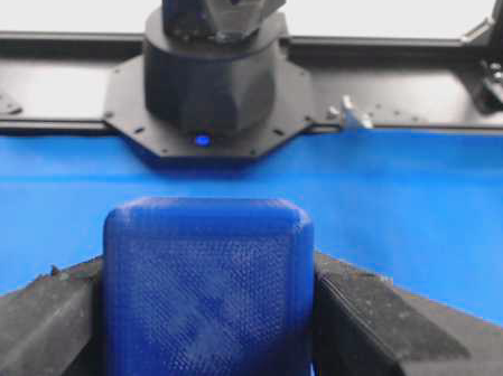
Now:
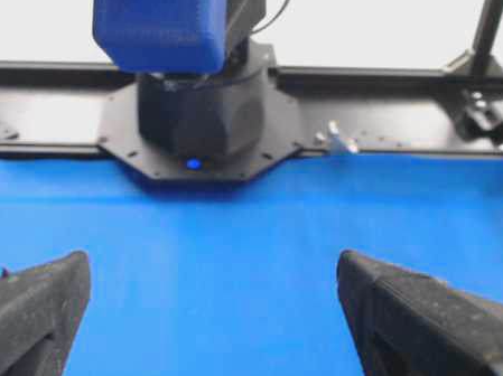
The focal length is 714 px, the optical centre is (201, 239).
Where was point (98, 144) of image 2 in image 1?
[104, 120]
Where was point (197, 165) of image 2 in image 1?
[206, 141]
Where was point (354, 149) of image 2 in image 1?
[369, 124]
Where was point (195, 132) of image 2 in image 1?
[204, 107]
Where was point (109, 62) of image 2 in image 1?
[114, 32]
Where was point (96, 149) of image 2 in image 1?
[103, 125]
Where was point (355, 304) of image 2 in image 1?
on the gripper
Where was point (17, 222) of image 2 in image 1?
[21, 201]
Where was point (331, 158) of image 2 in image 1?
[344, 133]
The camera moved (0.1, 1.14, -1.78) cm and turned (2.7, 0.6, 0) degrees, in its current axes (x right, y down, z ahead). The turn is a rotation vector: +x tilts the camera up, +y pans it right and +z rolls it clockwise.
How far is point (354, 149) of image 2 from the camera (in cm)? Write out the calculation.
Same point in image 1: (369, 124)
Lens distortion: small
With the camera's turn undone = (369, 124) rotated by (-2.7, -0.6, 0) degrees = (360, 159)
Disparity in y = 159 - 149 = 10 px
Pixels from centre = 159 - 239 = -80 px
Depth = (focal length × move down - pixels from centre × move ahead) / disparity = (714 × 1.14 - (-80) × (-1.78)) / 10 = (813.96 - 142.4) / 10 = 671.56 / 10 = 67.2 cm
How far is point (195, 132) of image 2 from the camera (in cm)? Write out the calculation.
Same point in image 1: (204, 107)
Lens distortion: small
With the camera's turn undone = (204, 107) rotated by (-2.7, -0.6, 0) degrees = (197, 142)
Disparity in y = 142 - 132 = 10 px
Pixels from centre = 142 - 239 = -97 px
Depth = (focal length × move down - pixels from centre × move ahead) / disparity = (714 × 1.14 - (-97) × (-1.78)) / 10 = (813.96 - 172.66) / 10 = 641.3 / 10 = 64.1 cm
